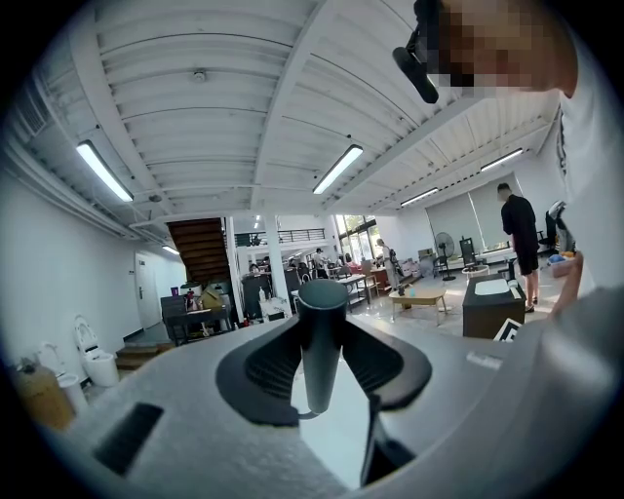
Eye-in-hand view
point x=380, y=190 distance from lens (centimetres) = 367
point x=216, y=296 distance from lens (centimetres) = 239
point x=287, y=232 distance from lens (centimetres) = 593
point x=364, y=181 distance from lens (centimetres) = 266
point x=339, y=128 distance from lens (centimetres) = 157
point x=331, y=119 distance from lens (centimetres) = 142
